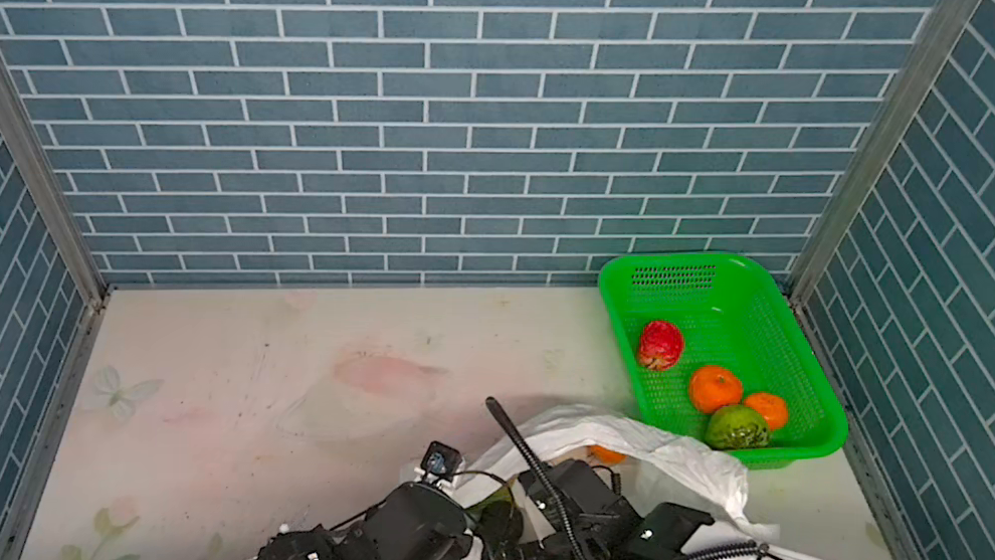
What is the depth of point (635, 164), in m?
1.094
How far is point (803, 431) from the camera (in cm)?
102.0
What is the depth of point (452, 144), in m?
1.059
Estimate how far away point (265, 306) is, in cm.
123.9
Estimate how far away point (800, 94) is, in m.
1.008
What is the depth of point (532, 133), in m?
1.055
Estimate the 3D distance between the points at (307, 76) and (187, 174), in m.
0.252
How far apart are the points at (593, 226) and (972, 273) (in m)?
0.500
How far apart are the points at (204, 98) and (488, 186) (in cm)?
42.6
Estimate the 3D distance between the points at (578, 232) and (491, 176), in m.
0.179
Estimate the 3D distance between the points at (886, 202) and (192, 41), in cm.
99.4
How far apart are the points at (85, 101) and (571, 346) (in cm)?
79.9
